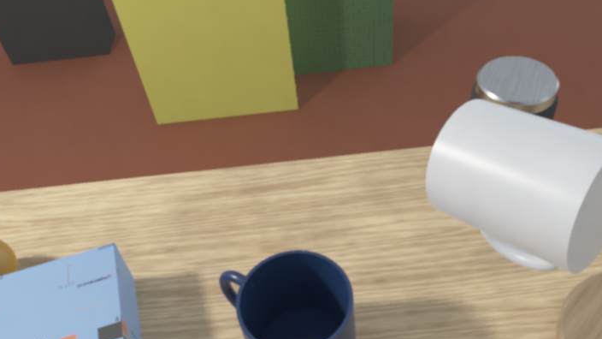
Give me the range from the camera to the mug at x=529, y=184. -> approx. 30.1 cm
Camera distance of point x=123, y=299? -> approx. 50.6 cm
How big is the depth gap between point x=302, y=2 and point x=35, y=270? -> approx. 157.5 cm
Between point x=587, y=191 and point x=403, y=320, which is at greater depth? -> point x=403, y=320
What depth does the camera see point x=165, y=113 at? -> approx. 216.4 cm
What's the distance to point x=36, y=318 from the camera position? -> approx. 48.8 cm
